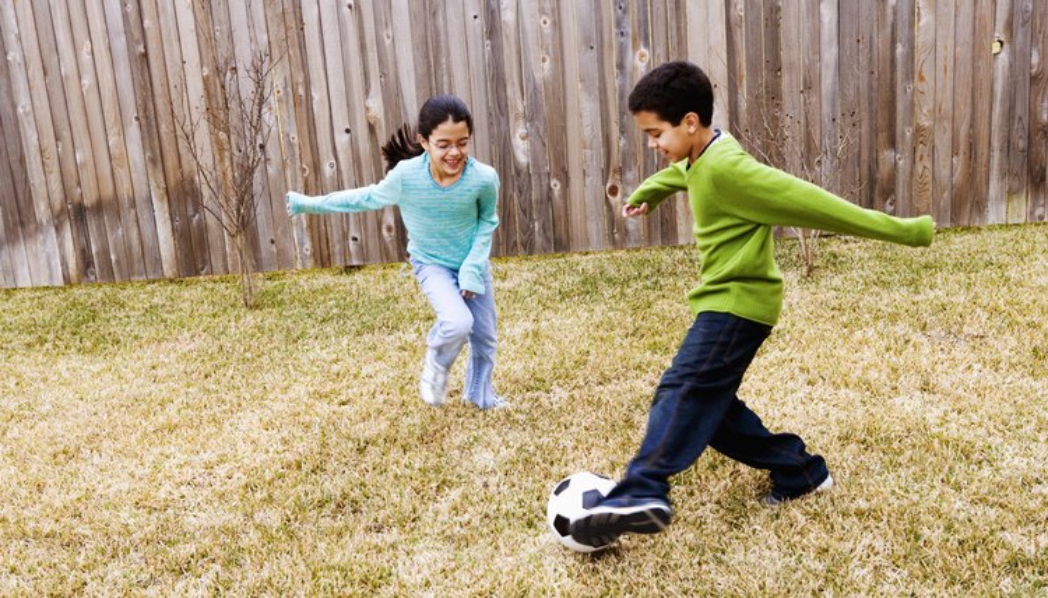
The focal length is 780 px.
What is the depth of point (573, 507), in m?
2.363
